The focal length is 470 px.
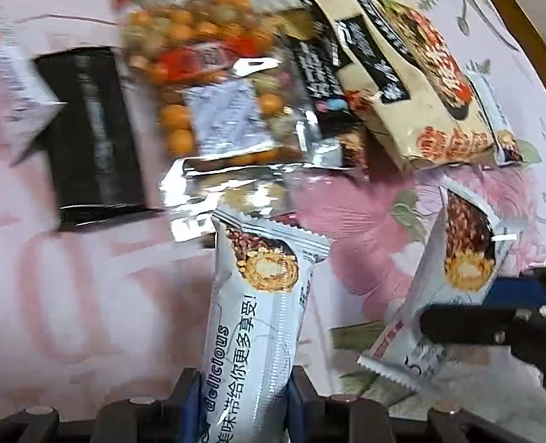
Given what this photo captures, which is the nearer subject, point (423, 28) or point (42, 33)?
point (42, 33)

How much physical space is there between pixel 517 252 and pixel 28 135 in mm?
365

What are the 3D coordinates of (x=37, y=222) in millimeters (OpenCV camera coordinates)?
(-125, -2, 232)

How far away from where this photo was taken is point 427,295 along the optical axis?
20.4 centimetres

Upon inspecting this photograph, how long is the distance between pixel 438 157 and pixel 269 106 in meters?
0.123

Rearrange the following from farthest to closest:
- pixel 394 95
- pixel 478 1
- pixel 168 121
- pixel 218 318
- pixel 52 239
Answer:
pixel 478 1, pixel 394 95, pixel 168 121, pixel 52 239, pixel 218 318

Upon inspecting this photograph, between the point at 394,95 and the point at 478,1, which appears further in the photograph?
the point at 478,1

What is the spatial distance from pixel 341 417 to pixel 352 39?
0.879 ft

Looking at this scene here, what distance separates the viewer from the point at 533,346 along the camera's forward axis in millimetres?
161

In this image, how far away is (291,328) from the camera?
14.3cm

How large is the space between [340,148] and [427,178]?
0.294 feet

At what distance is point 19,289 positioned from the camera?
8.52 inches

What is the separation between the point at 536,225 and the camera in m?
0.391

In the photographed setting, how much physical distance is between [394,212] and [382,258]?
38 millimetres

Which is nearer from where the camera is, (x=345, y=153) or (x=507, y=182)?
(x=345, y=153)

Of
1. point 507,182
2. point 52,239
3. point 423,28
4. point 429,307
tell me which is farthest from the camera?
point 507,182

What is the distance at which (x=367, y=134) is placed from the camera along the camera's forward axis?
0.337 metres

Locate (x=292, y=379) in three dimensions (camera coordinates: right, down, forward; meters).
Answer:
(0.006, 0.047, 0.136)

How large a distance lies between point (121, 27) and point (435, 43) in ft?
0.789

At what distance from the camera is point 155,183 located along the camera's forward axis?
26.7cm

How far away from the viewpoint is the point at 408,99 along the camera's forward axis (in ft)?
0.964

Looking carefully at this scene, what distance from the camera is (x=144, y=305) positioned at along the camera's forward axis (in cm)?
23.9

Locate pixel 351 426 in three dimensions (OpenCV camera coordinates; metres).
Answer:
(0.017, 0.042, 0.091)
